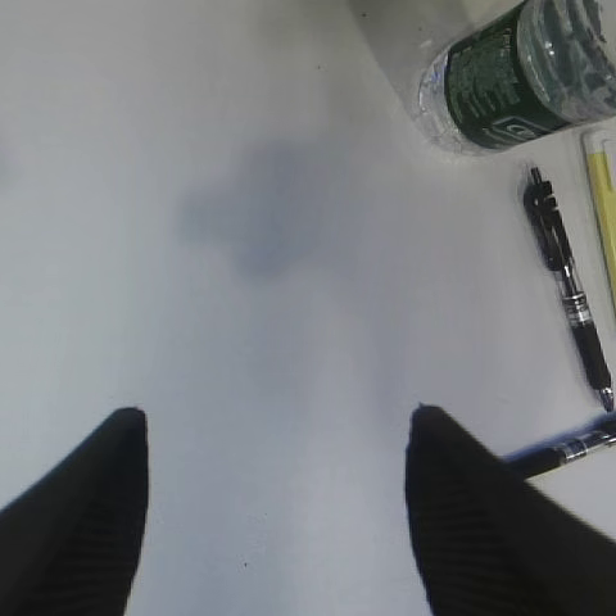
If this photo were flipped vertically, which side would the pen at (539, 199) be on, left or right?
Right.
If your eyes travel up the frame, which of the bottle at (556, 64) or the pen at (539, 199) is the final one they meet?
The bottle.
